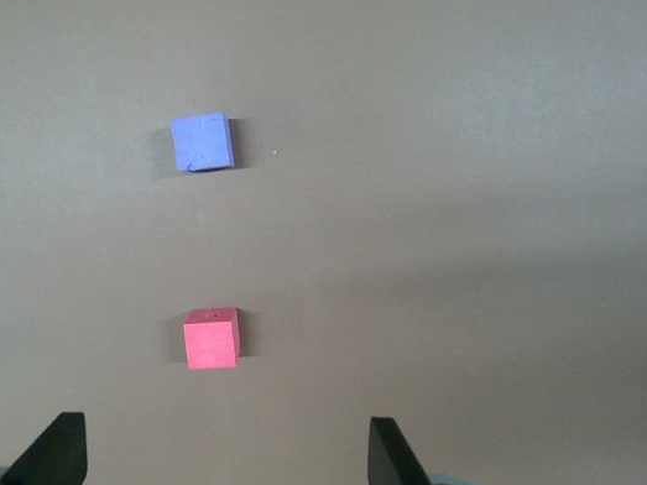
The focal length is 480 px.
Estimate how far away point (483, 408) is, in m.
0.65
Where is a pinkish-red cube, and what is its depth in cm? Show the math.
Location: (209, 328)
Edge pixels: (209, 310), (214, 368)
Size in pixels = sqrt((214 - 209)**2 + (368 - 310)**2) = 58 px
Actual size ~ 7.3 cm
Distance from the camera = focal length * actual size / size in pixels = 480 * 7.3 / 58 = 60.4 cm
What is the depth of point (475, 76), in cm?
57.1
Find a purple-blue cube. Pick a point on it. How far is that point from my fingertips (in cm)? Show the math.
Where the fingertips would meet: pixel (228, 444), depth ~ 16.4 cm
Purple-blue cube: pixel (201, 136), depth ~ 54.3 cm
Forward = object depth - fingertip depth = 54.3 - 16.4 = 37.9 cm
Right of the fingertips ~ -5.5 cm
Down from the fingertips ~ -20.5 cm
Total distance = sqrt(forward**2 + right**2 + down**2) = sqrt(37.9**2 + (-5.5)**2 + (-20.5)**2) = 43.4 cm
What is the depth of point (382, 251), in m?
0.61
